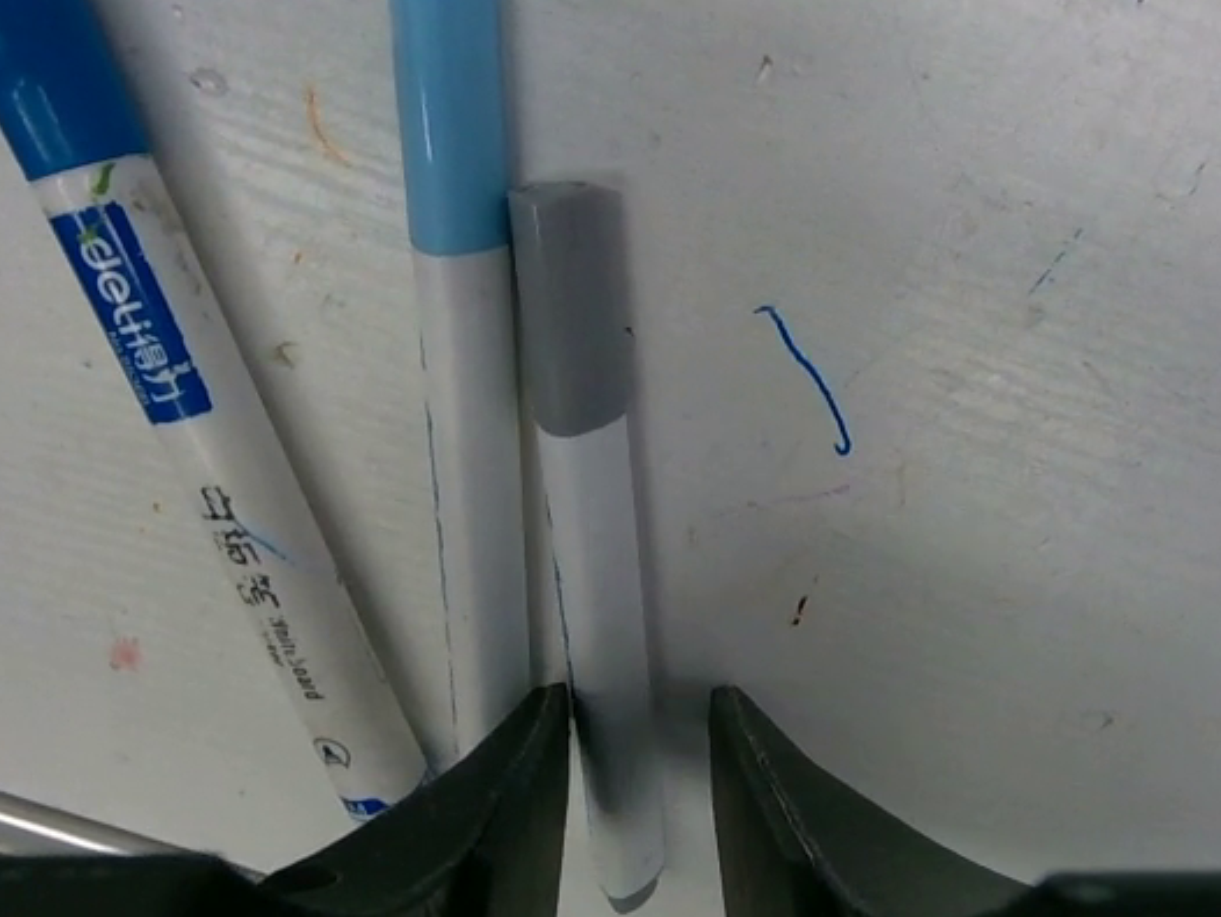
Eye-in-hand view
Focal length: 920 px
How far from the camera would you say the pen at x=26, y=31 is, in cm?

10.4 centimeters or so.

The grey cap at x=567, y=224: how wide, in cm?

1.3 centimeters wide.

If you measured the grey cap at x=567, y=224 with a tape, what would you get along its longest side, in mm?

Somewhere around 31 millimeters.

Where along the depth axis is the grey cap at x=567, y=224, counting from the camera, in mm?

About 110 millimeters.

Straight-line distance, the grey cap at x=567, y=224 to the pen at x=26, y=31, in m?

Approximately 0.066 meters.

